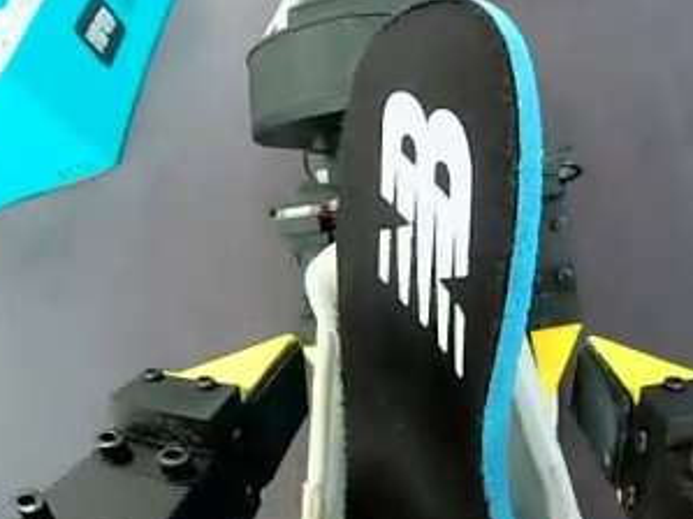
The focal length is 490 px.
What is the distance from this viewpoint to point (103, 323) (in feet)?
1.108

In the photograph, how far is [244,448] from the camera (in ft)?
0.293

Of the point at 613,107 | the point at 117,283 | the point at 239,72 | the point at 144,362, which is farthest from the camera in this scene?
the point at 239,72

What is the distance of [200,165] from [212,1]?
0.211 m

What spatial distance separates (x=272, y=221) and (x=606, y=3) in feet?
0.892

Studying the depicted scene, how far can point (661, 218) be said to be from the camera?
21.4cm

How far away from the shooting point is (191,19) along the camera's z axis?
1.442 ft

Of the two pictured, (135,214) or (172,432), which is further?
(135,214)

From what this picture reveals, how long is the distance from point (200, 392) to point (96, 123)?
0.364 meters

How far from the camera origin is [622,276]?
21.5cm

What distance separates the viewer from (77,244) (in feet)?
1.247

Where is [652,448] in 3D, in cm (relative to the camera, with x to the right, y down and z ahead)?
(4.8, 3.4, 6.6)

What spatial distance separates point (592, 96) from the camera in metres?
0.252

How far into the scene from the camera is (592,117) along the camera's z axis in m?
0.248

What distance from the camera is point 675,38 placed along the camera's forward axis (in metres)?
0.240

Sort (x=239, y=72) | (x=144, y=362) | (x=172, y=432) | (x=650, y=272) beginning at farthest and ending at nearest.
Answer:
(x=239, y=72) → (x=144, y=362) → (x=650, y=272) → (x=172, y=432)

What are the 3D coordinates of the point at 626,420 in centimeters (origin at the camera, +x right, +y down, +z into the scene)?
(4.8, 3.2, 7.6)

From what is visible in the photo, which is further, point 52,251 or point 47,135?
point 52,251

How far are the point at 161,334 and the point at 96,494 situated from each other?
265mm

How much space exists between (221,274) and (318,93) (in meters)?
0.203

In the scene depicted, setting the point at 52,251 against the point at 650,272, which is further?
the point at 52,251

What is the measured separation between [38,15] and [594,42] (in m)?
0.417

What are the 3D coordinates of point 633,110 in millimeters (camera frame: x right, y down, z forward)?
(165, -82, 238)
